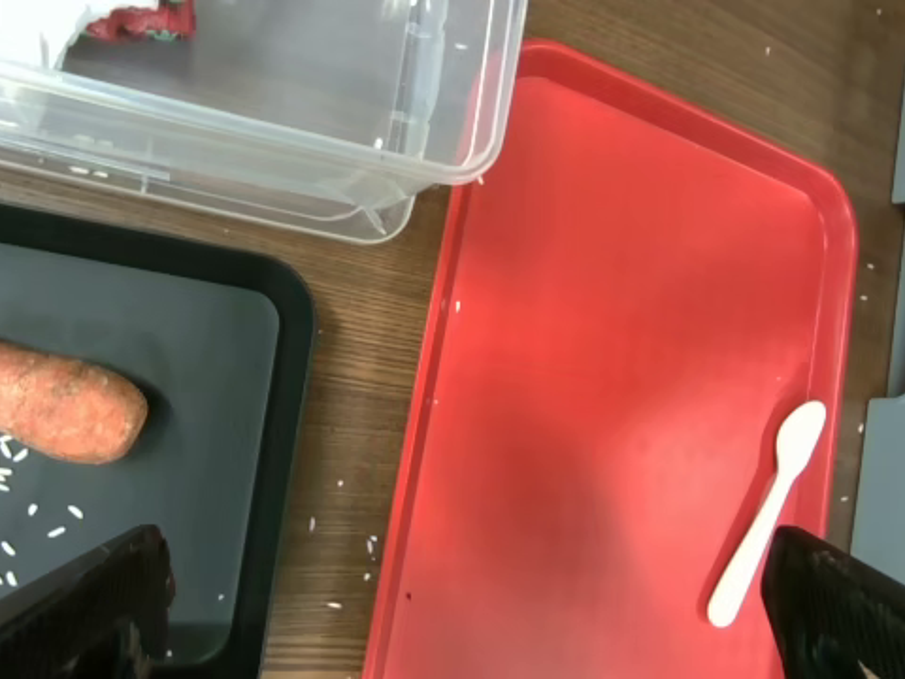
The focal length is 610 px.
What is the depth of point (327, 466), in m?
0.291
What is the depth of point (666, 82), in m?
0.381
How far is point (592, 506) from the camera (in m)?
0.347
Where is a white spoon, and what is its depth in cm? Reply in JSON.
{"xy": [768, 510], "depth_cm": 39.2}
